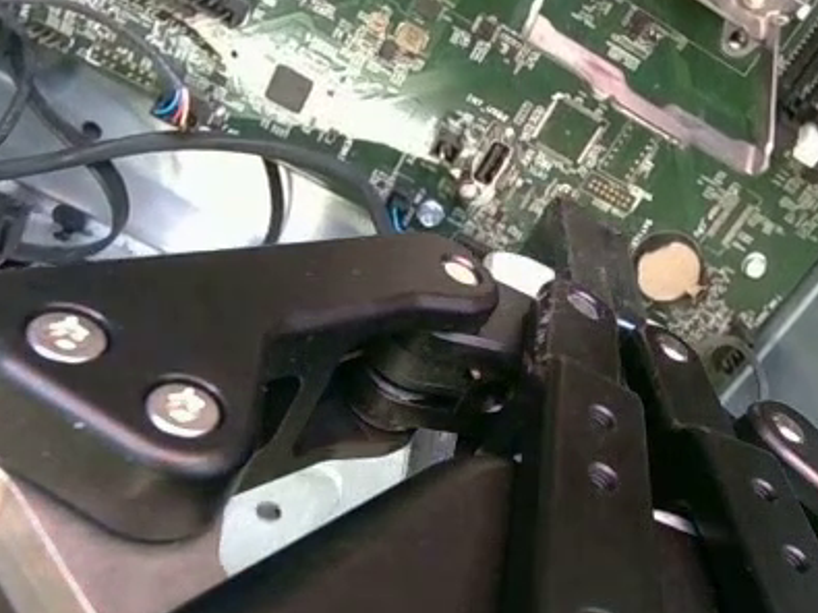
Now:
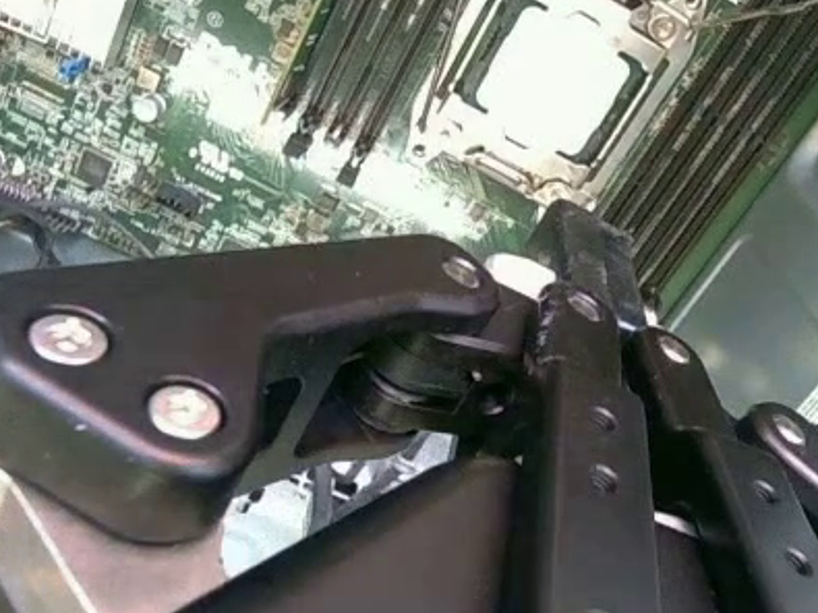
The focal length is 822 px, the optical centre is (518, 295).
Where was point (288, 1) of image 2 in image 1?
out of view
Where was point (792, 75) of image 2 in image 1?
out of view
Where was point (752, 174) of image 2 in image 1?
out of view
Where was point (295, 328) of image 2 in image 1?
on the gripper
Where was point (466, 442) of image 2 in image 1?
on the gripper
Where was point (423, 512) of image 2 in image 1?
on the gripper
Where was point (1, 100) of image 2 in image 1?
out of view
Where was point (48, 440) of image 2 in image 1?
on the gripper
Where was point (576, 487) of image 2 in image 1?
on the gripper
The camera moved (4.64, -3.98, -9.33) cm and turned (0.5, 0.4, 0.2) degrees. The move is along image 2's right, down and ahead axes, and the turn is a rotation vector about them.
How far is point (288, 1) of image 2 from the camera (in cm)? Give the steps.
Same point in image 1: out of view, so can't triangulate
Estimated depth ≈ 28.1 cm
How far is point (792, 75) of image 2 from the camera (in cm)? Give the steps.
Same point in image 1: out of view, so can't triangulate
Estimated depth ≈ 29.4 cm
